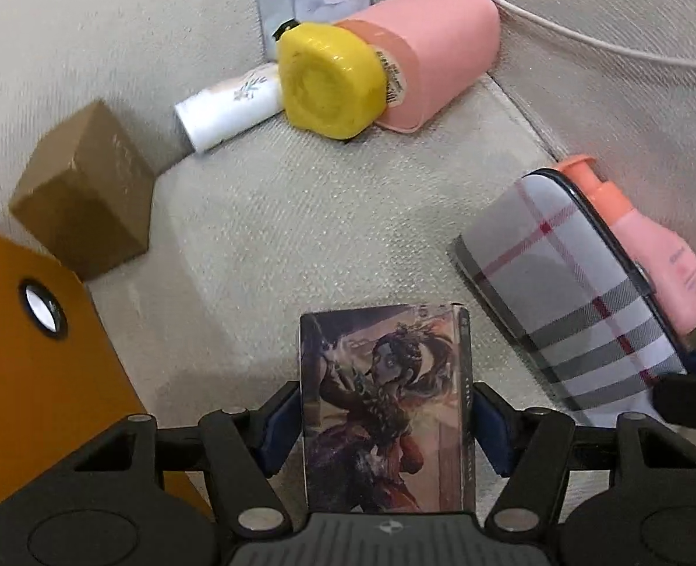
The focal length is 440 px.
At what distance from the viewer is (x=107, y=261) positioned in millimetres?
185

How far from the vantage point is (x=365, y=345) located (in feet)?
0.39

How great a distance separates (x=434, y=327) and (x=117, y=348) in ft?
0.48

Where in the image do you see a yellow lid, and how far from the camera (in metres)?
[332, 83], 0.170 metres

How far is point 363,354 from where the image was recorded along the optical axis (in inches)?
4.65

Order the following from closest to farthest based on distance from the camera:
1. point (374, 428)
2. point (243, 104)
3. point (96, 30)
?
point (374, 428)
point (96, 30)
point (243, 104)

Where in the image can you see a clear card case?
[315,2]

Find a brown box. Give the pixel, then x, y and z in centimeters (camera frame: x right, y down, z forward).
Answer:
(85, 192), at (-10.7, -3.7, 15.0)

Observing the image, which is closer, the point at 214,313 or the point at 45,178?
the point at 45,178

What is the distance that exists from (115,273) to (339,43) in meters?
0.15

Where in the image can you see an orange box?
(10, 361)

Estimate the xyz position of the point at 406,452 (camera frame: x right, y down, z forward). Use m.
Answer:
(0.015, 0.046, 0.111)

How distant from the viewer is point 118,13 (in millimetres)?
152

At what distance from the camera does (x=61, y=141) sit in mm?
153

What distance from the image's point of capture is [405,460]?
0.362 feet

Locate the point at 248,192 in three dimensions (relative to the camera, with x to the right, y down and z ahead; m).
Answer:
(-0.047, -0.043, 0.200)

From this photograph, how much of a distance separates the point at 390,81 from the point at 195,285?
4.87 inches

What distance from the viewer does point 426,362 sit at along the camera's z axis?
4.46 inches

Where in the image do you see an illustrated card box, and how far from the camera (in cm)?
(385, 413), 11.4 cm

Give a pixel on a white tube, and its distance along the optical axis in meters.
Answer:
[228,110], 0.198 meters

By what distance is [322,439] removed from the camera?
0.12 m

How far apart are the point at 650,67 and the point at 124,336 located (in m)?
0.26

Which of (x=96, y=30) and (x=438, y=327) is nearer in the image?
(x=438, y=327)
